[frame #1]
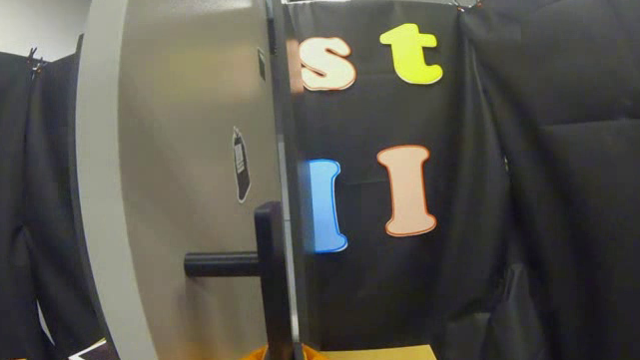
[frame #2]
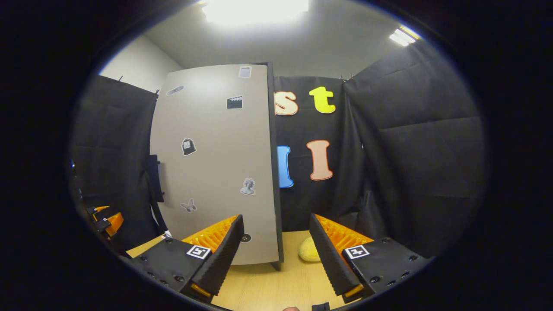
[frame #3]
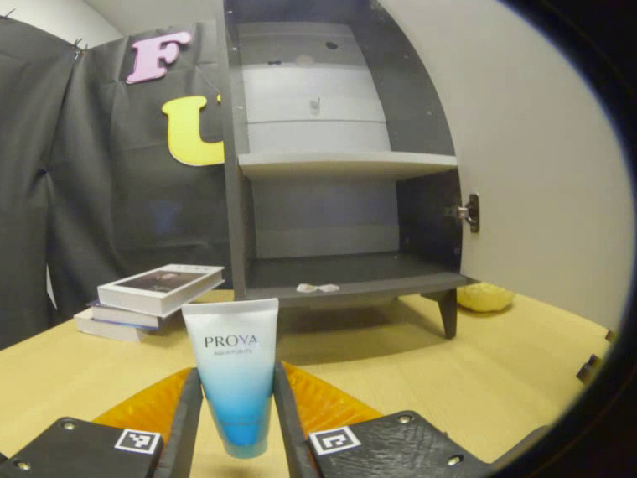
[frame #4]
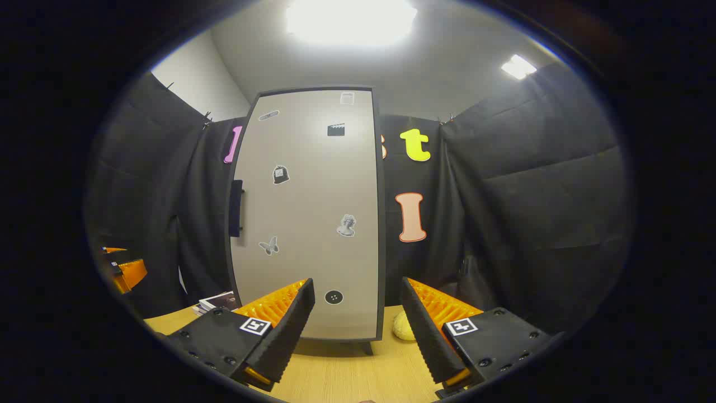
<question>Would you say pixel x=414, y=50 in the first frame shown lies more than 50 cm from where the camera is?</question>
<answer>yes</answer>
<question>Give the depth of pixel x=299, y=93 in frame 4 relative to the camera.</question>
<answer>42.5 cm</answer>
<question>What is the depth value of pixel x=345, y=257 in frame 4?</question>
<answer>37.8 cm</answer>
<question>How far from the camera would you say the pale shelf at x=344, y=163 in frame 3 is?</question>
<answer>36.0 cm</answer>
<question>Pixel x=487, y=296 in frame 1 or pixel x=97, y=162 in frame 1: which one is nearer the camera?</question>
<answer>pixel x=97, y=162 in frame 1</answer>
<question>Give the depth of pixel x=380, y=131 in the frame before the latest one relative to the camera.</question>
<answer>67.4 cm</answer>
